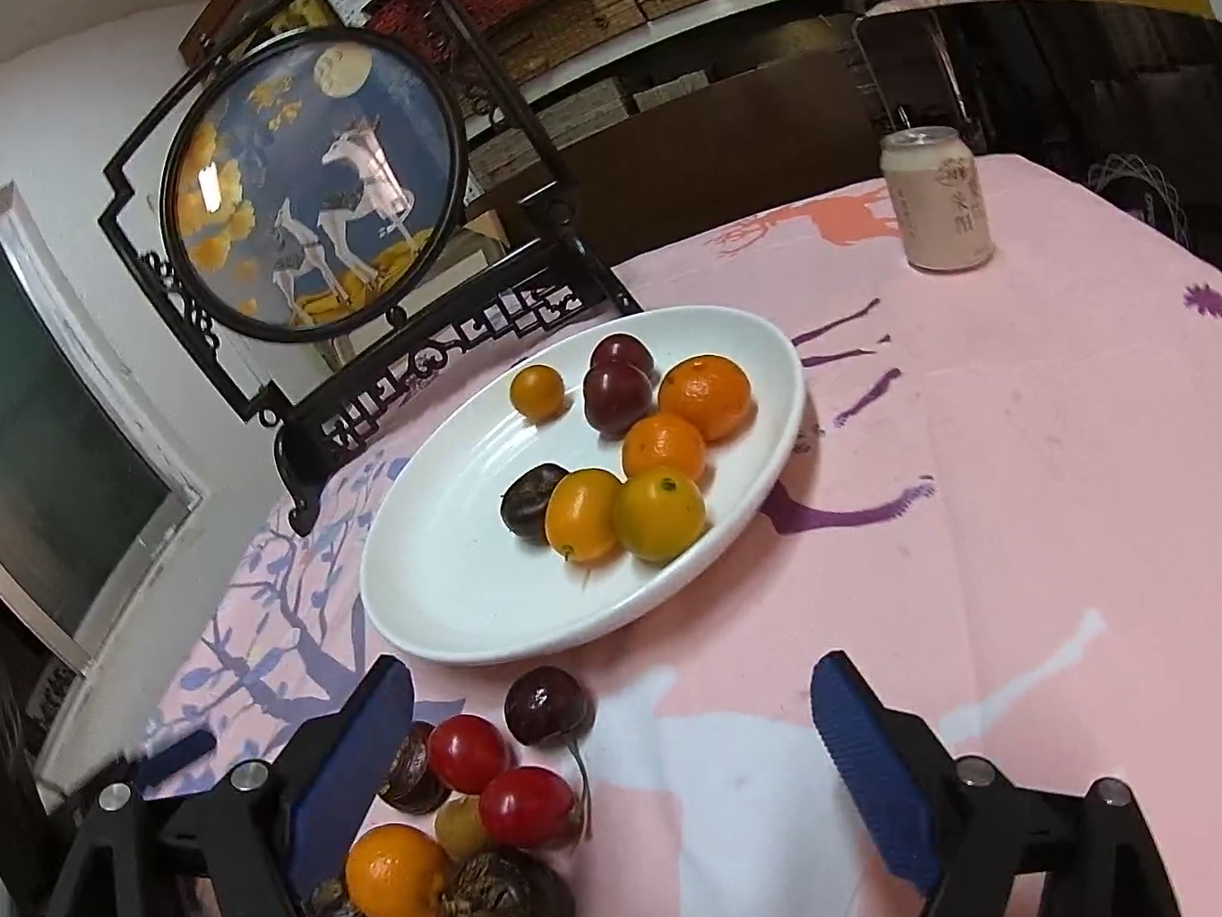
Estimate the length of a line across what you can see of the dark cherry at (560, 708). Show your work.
Real size ≈ 3.3 cm
Edge pixels: (503, 708), (595, 708)
Size in pixels = 595 - 503 = 92 px
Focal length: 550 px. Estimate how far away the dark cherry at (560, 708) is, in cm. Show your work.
Distance = focal length × real size / size in pixels = 550 × 3.3 / 92 = 19.7 cm
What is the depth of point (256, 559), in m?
0.493
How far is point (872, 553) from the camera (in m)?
0.183
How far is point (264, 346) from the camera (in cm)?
122.9
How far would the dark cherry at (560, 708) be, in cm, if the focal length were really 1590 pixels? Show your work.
Distance = focal length × real size / size in pixels = 1590 × 3.3 / 92 = 57.0 cm
